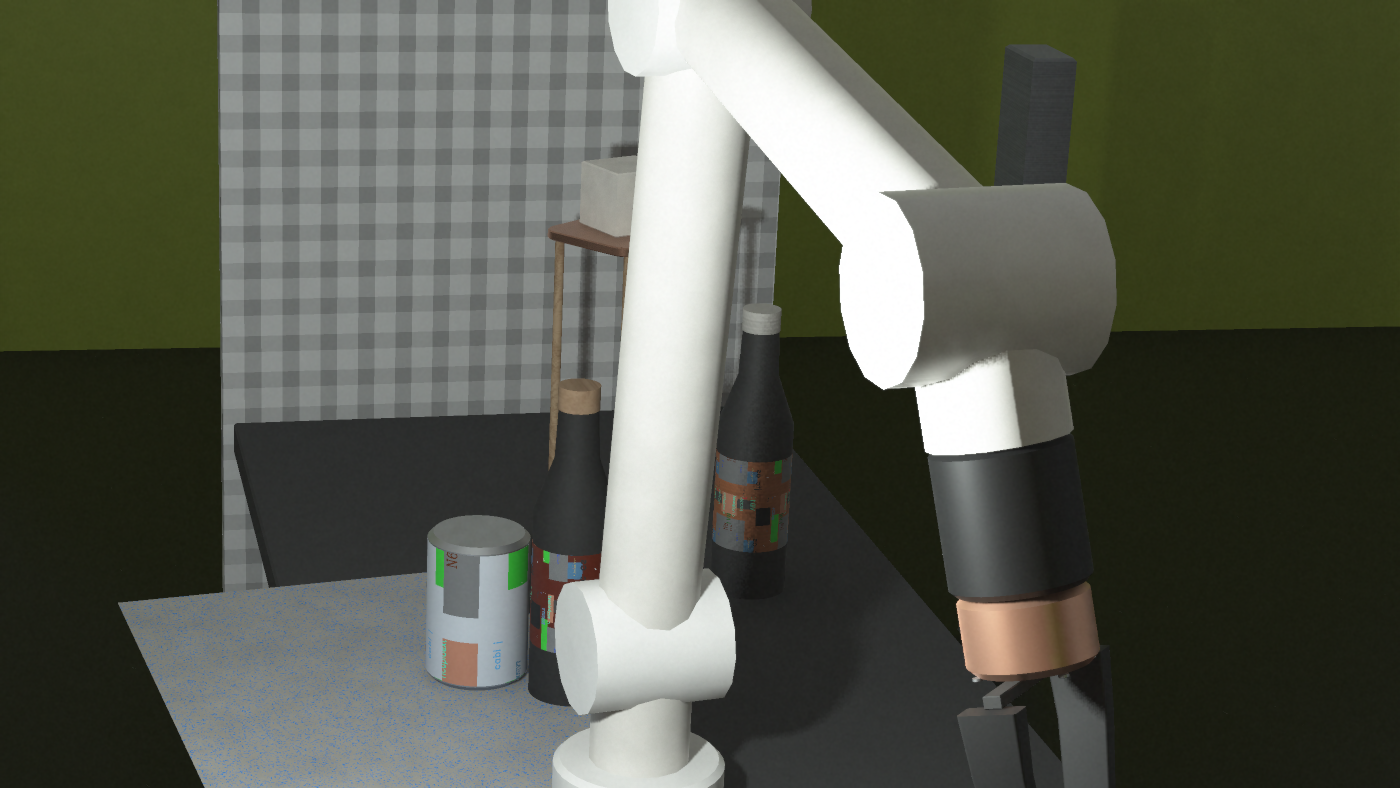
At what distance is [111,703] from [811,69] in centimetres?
218.1

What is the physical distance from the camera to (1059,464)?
45.35 inches

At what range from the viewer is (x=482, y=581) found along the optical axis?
1.873 metres

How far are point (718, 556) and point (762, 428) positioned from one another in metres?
0.116

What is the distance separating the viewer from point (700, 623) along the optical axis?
1.678m

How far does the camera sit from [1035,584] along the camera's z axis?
3.769 ft

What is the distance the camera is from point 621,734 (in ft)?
5.557

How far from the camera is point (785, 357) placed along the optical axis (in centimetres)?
483.6

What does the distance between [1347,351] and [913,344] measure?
4.084m

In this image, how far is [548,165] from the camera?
2445 mm

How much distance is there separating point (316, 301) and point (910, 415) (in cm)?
223.2

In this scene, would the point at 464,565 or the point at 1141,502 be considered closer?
the point at 464,565

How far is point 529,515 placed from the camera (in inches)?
88.62

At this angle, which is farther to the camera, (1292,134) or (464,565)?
(1292,134)

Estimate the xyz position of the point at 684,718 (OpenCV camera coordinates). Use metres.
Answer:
(-0.010, 0.209, 1.706)

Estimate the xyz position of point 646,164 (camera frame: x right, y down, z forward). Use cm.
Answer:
(-3.1, -13.4, 154.9)

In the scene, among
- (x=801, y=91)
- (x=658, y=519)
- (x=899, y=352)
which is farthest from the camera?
(x=658, y=519)

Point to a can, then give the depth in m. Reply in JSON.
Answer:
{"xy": [477, 602], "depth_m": 1.877}
